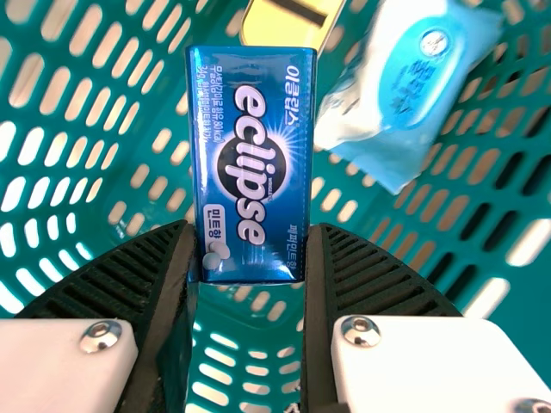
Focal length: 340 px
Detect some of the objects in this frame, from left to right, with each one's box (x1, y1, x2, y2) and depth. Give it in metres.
- green plastic basket: [0, 0, 551, 411], 0.223 m
- blue white wipes pack: [187, 46, 317, 284], 0.106 m
- blue white wipes pack: [314, 0, 502, 194], 0.229 m

